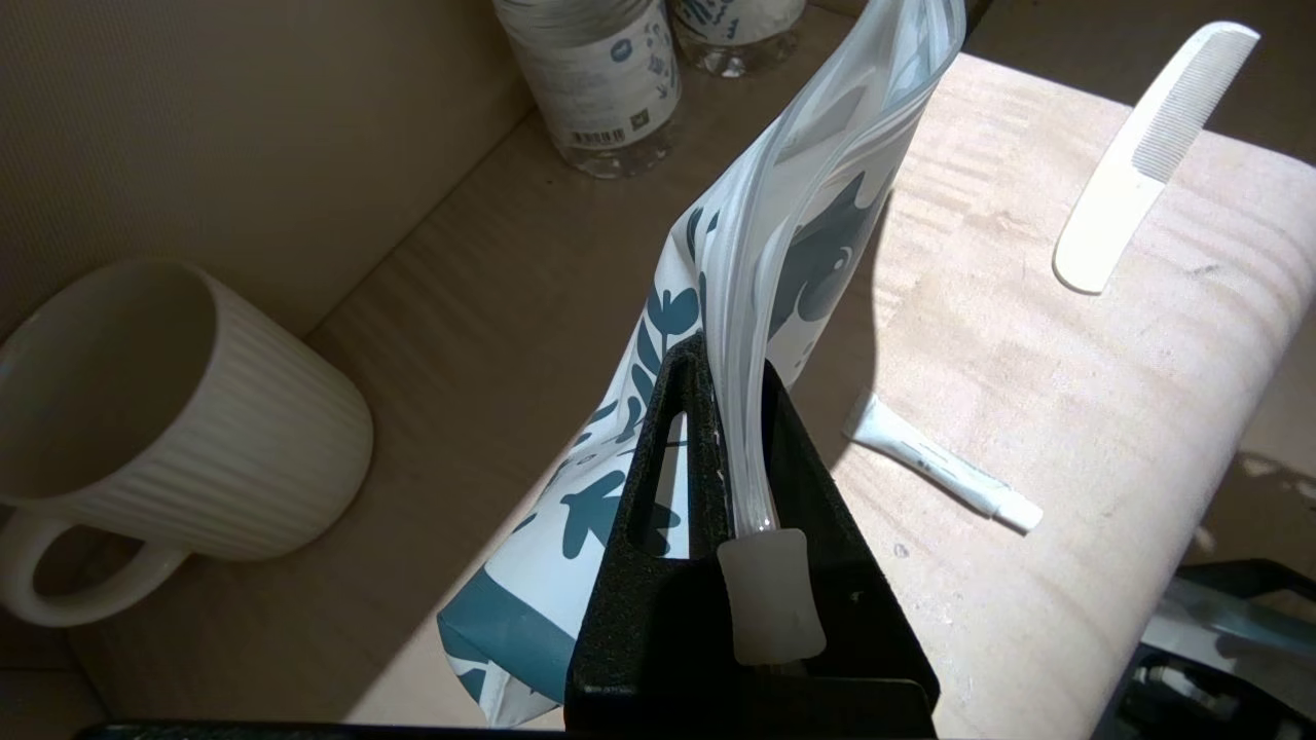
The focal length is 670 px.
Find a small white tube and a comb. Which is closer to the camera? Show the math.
Small white tube: at (941, 469), depth ~ 23.6 cm
Comb: at (1153, 153), depth ~ 28.4 cm
Comparison: 23.6 < 28.4
Closer to the camera: small white tube
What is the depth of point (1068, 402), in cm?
24.7
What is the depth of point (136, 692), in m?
0.263
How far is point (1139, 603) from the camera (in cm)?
22.2
